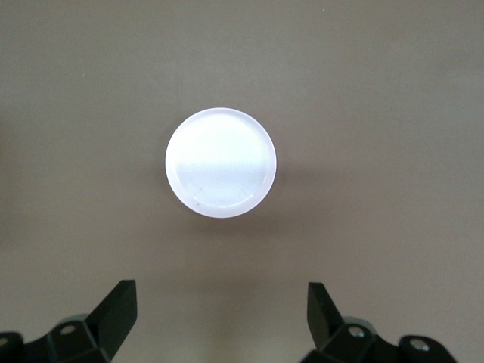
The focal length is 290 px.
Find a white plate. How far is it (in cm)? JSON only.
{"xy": [221, 162], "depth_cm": 50.4}
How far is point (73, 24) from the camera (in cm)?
45.6
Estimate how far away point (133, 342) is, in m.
0.561
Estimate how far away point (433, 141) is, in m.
0.515
